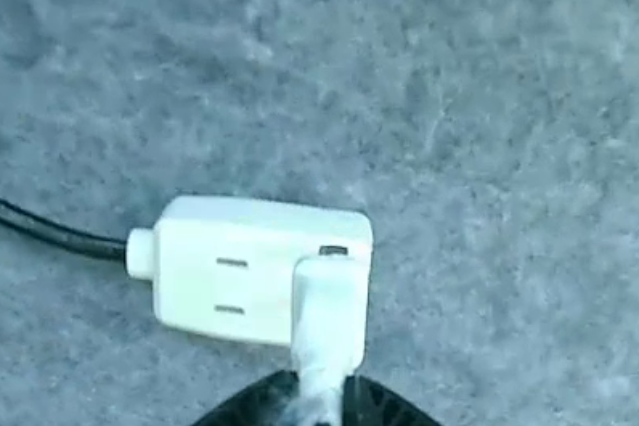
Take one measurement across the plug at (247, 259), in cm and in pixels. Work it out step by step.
Physical span ≈ 3.3 cm
Edges: (238, 339), (255, 200)
Span in the image = √((255 − 238)² + (339 − 200)²) = 140 px
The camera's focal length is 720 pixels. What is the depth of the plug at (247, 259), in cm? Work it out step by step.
Depth = focal length × physical span ÷ span in the image = 720 × 3.3 ÷ 140 = 17.0 cm
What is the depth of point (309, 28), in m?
0.16
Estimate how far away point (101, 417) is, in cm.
20.5
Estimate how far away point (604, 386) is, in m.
0.20
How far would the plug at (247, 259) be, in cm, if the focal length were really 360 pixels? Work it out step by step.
Depth = focal length × physical span ÷ span in the image = 360 × 3.3 ÷ 140 = 8.5 cm
